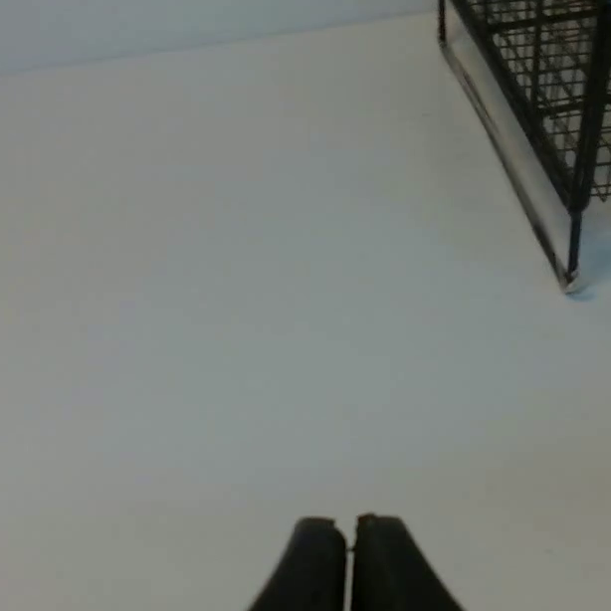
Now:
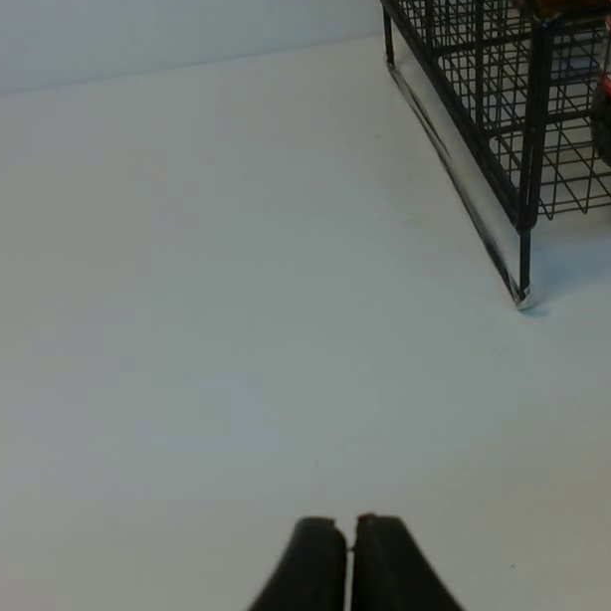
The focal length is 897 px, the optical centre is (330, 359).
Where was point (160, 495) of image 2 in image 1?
[202, 468]
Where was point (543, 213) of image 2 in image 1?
[596, 194]
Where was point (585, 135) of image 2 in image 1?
out of view
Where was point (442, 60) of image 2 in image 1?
[498, 37]
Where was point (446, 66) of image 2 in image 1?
[502, 43]
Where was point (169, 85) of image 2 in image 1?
[217, 58]
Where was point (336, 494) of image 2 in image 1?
[377, 473]
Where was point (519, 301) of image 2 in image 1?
[566, 284]
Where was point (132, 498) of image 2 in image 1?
[174, 470]
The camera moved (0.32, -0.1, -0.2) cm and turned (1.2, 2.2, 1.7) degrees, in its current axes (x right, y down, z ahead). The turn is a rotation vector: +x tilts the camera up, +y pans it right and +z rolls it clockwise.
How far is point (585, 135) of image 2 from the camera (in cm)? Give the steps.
Match in image 1: out of view, so can't triangulate
Depth by eye ≈ 45.4 cm
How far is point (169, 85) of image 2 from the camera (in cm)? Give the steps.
Match in image 1: (217, 58)
Lens distortion: small
With the camera's turn undone = (217, 58) rotated by (-1.2, -2.2, -1.7) degrees = (174, 81)
Shift in x = 174 − 169 = 5 px, too small to triangulate
Depth by eye ≈ 54.7 cm
